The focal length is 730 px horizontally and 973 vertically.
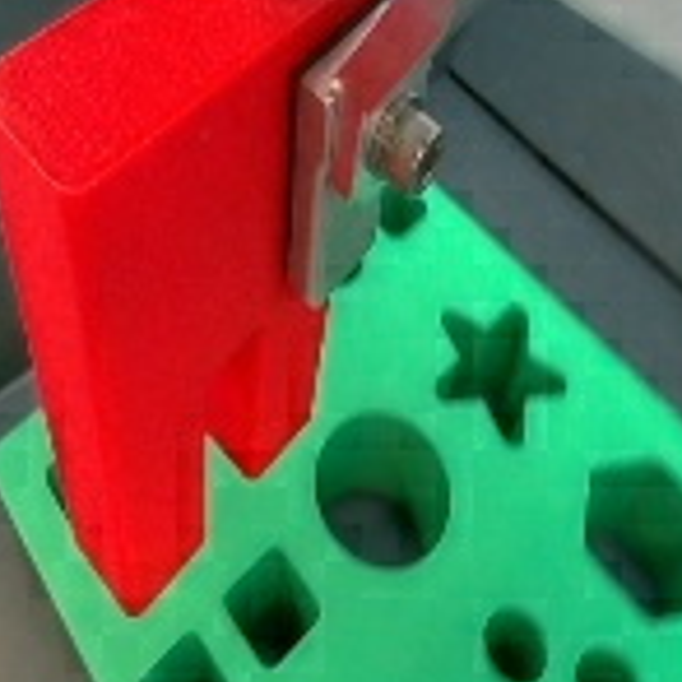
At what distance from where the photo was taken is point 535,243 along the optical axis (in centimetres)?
42.7

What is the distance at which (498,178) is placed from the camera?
1.474 feet

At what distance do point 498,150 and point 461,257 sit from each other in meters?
0.132

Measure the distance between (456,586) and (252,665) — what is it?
0.078 metres

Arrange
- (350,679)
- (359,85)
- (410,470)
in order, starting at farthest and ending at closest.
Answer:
(410,470) → (350,679) → (359,85)

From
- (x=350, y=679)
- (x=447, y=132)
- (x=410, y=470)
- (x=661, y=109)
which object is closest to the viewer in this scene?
(x=350, y=679)

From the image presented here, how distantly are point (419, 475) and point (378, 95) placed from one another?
0.703ft

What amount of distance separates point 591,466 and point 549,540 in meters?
0.033

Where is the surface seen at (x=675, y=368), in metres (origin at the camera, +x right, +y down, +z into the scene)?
(0.168, 0.011, 0.395)

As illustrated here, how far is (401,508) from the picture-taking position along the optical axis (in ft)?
1.101

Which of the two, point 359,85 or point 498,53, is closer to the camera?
point 359,85

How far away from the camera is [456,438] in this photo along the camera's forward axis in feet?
0.992

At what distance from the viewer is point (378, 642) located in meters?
0.260

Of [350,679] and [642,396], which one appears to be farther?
[642,396]

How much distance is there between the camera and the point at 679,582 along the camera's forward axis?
317 millimetres

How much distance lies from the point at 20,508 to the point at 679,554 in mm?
266

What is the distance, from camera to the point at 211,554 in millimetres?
268

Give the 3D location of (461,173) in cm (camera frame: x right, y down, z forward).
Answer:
(7.1, -7.5, 44.8)

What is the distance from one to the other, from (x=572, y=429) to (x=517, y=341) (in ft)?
0.145

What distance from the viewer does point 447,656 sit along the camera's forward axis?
261 millimetres

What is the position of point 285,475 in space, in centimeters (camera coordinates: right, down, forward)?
(-2.2, 4.0, 28.7)

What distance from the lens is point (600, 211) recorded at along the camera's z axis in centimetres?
44.1

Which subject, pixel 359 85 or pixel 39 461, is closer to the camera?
pixel 359 85
